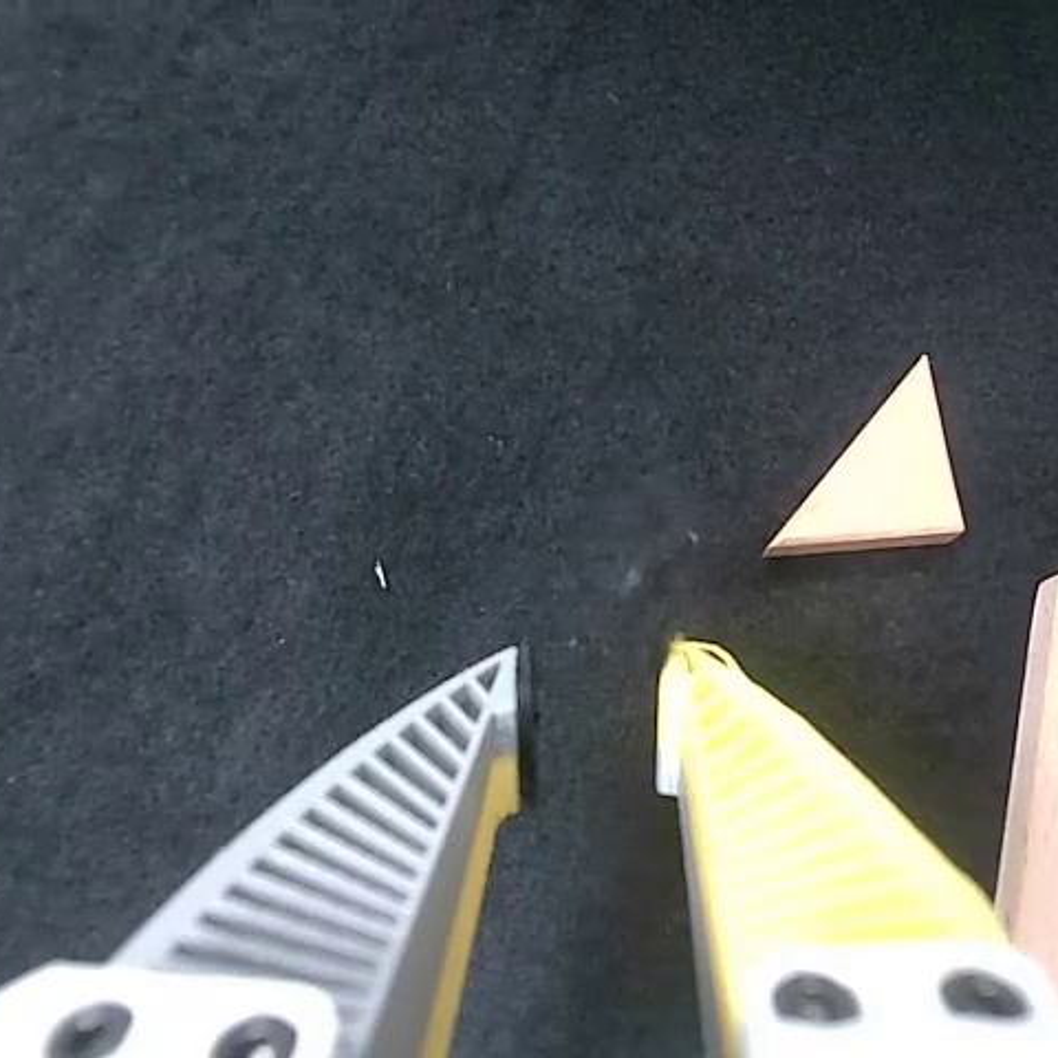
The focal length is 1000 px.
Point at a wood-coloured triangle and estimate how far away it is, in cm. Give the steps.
Pixel: (880, 474)
Endpoints: (841, 452), (951, 541)
Span in the image = √((951 − 841)² + (541 − 452)²) = 141 px
Actual span ≈ 2.4 cm
Distance = focal length × actual span ÷ span in the image = 1000 × 2.4 ÷ 141 = 17.0 cm
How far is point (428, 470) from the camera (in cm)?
17.9
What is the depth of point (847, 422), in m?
0.186
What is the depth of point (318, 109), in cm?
20.1
